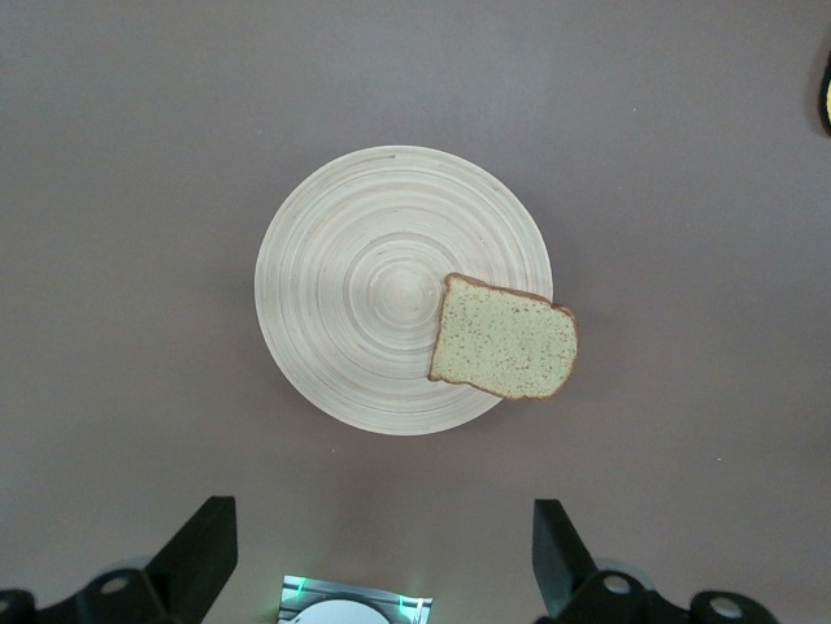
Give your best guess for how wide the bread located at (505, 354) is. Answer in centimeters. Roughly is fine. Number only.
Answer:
14
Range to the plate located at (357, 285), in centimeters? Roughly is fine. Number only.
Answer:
54
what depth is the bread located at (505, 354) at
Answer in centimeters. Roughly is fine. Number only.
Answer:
51
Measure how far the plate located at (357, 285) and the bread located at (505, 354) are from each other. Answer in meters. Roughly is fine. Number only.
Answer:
0.17
